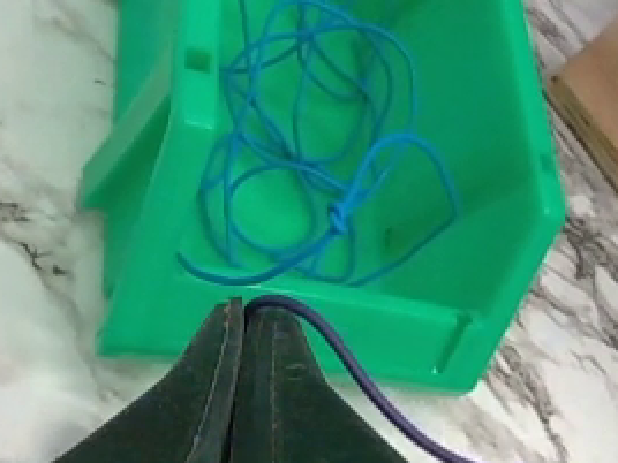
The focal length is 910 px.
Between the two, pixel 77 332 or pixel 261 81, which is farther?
pixel 261 81

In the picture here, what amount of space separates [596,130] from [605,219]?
0.041m

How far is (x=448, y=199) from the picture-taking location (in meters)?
0.292

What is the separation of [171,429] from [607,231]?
1.135ft

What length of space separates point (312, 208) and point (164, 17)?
8.8 cm

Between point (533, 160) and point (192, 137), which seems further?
point (533, 160)

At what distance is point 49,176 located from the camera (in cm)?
26.7

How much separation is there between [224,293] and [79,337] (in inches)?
1.91

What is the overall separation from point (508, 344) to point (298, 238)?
3.80 inches

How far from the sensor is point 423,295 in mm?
294

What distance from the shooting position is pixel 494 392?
0.329m

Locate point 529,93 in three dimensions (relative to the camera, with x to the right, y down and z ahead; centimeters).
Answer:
(6.7, -4.2, 27.6)

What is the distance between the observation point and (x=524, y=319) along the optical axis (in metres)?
0.353

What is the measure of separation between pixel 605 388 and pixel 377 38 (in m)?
0.166

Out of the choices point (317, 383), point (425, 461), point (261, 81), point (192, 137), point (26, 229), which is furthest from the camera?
point (261, 81)

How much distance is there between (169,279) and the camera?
0.222 metres

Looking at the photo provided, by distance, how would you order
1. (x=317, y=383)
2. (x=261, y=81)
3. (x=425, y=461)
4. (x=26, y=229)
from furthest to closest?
(x=261, y=81)
(x=425, y=461)
(x=26, y=229)
(x=317, y=383)

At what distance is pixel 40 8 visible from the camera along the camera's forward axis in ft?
0.946

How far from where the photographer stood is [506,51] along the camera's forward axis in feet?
0.925

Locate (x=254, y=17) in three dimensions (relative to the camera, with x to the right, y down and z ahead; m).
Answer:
(-0.020, -0.080, 0.335)

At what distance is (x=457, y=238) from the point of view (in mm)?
285

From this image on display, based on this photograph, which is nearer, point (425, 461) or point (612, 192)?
point (425, 461)

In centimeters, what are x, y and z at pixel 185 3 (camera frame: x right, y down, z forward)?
(-3.0, -5.5, 21.8)
